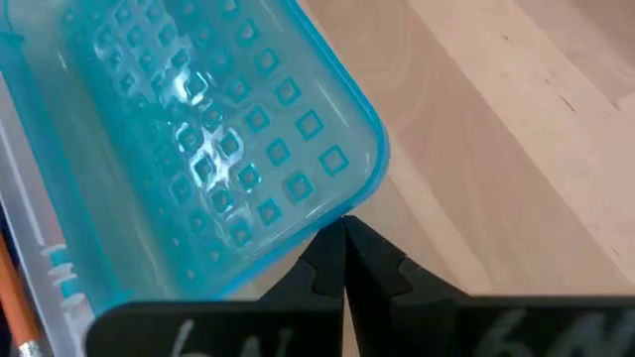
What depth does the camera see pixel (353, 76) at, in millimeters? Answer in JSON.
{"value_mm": 174}
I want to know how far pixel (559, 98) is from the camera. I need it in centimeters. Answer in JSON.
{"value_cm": 15.6}
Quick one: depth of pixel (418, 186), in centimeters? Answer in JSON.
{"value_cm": 15.4}
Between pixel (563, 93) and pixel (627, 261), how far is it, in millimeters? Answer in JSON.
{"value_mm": 80}
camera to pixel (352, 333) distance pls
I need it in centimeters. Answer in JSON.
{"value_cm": 14.0}
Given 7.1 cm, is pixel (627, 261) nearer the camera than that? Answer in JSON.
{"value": false}
